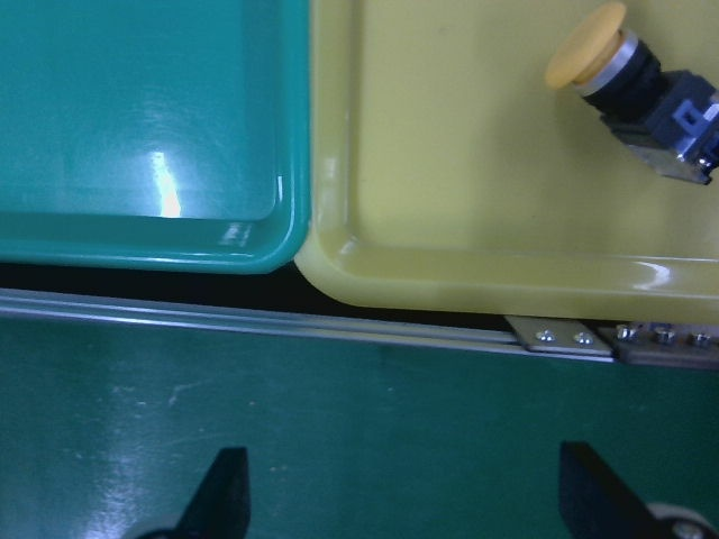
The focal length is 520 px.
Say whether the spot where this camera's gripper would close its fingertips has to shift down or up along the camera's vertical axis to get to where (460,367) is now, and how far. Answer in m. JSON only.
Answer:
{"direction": "up", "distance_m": 0.021}

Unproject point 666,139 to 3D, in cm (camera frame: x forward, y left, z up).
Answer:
(20.4, -11.9, 5.1)

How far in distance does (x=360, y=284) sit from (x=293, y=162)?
0.198ft

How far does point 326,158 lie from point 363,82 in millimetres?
41

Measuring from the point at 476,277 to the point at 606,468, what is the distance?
11.8cm

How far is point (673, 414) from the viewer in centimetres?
19.7

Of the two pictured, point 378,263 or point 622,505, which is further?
point 378,263

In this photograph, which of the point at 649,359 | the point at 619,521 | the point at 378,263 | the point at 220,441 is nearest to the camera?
the point at 619,521

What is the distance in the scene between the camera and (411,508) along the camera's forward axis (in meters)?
0.22

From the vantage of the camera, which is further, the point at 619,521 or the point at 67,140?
the point at 67,140

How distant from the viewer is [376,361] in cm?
19.9

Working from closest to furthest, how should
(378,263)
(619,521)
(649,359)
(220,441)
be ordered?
(619,521) → (649,359) → (220,441) → (378,263)

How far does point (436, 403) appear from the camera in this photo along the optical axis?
0.20 m

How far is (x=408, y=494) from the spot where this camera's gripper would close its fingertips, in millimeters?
65

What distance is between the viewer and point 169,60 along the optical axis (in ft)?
0.79

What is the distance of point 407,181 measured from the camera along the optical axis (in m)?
0.25

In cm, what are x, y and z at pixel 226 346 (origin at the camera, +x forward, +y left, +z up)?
(20.1, 5.2, -3.0)

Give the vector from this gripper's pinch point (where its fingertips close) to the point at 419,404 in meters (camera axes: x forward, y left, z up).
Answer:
(0.043, -0.011, 0.005)

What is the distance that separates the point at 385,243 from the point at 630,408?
126 mm

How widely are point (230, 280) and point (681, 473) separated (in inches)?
8.29

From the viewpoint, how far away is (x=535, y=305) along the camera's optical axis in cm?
23.1

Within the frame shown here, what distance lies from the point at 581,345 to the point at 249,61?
18.6 cm

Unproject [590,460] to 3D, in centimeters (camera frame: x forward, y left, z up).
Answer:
(13.1, -5.7, -4.8)

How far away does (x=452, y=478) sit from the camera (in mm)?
211

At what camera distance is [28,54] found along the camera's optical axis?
0.24 meters

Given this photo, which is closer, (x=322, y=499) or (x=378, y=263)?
(x=322, y=499)

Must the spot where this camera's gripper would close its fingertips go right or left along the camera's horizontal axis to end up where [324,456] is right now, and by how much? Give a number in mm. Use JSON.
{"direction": "left", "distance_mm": 27}
